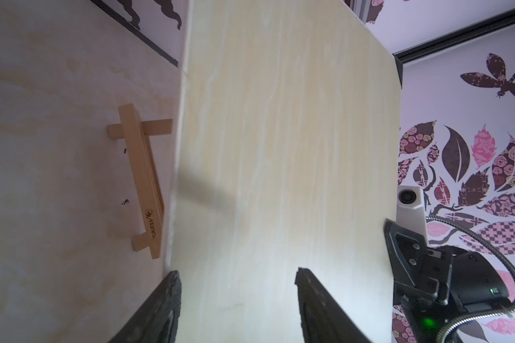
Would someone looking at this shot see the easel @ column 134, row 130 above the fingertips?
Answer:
yes
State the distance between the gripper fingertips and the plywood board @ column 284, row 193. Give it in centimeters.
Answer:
7.0 cm
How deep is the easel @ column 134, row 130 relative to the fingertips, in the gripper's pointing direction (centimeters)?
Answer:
19.1 cm
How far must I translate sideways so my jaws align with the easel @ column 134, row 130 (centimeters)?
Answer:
left: 13.2 cm
